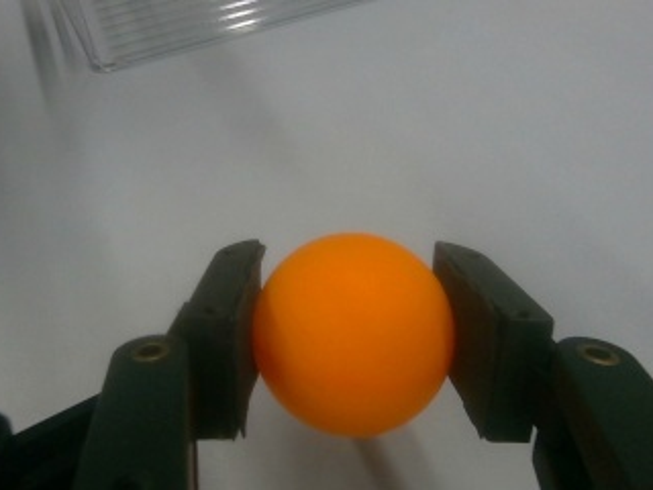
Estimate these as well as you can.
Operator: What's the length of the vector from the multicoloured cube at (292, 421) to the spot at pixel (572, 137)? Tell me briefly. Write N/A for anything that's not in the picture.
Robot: N/A
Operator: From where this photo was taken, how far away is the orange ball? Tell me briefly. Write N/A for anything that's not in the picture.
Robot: The depth at the orange ball is 2.7 inches.
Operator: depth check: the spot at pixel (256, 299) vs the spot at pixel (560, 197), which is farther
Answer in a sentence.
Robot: Between the spot at pixel (256, 299) and the spot at pixel (560, 197), the greater distance from the camera belongs to the spot at pixel (560, 197).
